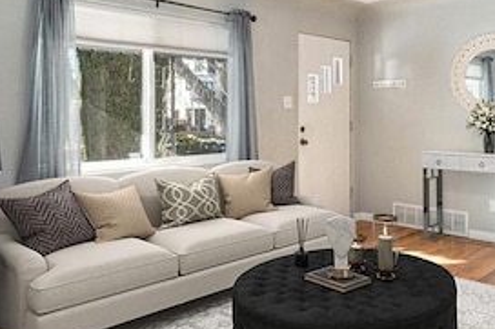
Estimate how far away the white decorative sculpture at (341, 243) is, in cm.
268.4
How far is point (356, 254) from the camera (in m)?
2.914
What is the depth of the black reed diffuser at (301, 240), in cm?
297.5
